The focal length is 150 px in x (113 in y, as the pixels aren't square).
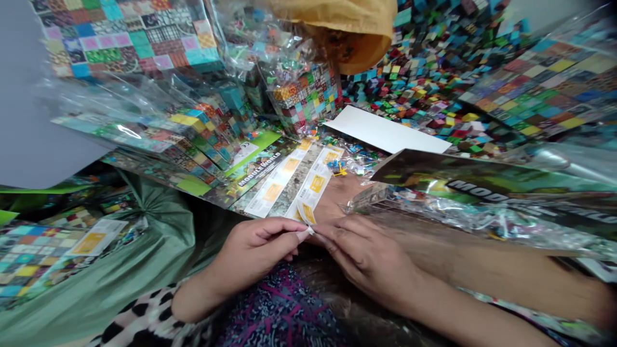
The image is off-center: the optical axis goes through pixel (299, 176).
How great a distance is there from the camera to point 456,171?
0.120 meters

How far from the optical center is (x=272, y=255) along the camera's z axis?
0.148 m

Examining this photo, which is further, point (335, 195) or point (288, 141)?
point (288, 141)

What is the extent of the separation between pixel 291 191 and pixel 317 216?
0.081 m

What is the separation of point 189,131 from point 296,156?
21.5cm

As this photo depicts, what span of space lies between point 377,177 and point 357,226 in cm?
7.3

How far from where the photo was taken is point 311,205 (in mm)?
280

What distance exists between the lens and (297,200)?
0.257m

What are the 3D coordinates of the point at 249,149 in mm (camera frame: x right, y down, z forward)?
(-120, -85, 369)

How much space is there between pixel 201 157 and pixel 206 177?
0.055 m

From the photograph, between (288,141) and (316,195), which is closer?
(316,195)

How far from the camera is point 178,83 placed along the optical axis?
20.7 centimetres

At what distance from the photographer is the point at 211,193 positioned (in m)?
0.305

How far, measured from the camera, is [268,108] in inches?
14.78

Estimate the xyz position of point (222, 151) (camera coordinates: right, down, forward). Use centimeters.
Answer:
(-15.0, -6.2, 29.7)

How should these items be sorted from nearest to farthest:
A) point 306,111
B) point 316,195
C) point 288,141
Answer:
1. point 316,195
2. point 306,111
3. point 288,141

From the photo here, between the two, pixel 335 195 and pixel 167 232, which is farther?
pixel 167 232

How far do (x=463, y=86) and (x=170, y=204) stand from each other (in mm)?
991

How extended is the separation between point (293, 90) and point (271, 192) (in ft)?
0.856

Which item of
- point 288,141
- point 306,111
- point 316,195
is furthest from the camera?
point 288,141

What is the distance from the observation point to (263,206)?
0.974 ft

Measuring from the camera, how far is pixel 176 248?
40.1 centimetres

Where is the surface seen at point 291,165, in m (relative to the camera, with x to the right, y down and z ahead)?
(-0.019, -0.029, 0.350)
